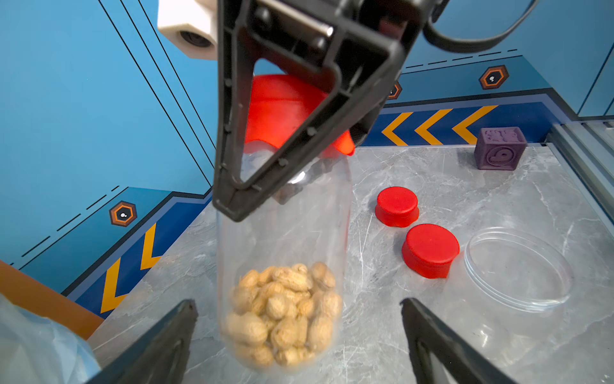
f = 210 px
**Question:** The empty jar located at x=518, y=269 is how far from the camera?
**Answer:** 16.8 centimetres

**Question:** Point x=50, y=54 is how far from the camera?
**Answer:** 31.8 centimetres

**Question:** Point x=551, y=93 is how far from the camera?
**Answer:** 43.1 centimetres

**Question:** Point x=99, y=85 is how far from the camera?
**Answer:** 37.0 centimetres

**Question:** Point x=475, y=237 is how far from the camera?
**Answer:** 19.1 centimetres

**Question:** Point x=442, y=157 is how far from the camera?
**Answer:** 46.9 centimetres

